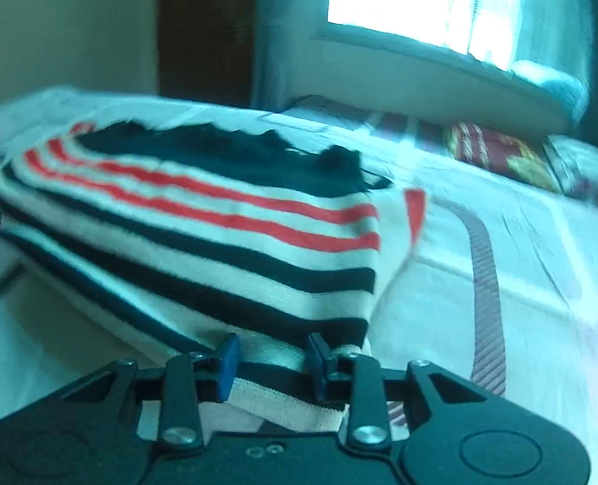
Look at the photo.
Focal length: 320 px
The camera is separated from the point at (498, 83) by 1371 mm.
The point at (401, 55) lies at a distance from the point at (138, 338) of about 1848 mm.
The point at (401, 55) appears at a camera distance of 1492 mm.
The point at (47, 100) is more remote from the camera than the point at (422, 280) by 383 mm.
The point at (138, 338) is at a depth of 152 mm.
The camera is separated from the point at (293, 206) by 249 mm.
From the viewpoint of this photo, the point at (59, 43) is 1194 mm away.
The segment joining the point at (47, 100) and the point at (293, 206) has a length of 831 mm.
